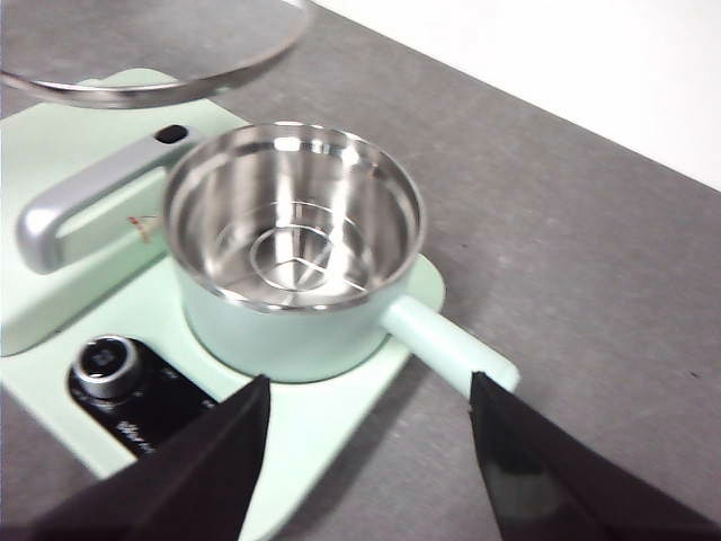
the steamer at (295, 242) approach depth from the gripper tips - 22.0 centimeters
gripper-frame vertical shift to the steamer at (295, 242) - Down: 3.5 centimeters
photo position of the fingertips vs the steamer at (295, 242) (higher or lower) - Lower
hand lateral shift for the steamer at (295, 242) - Left: 5.0 centimeters
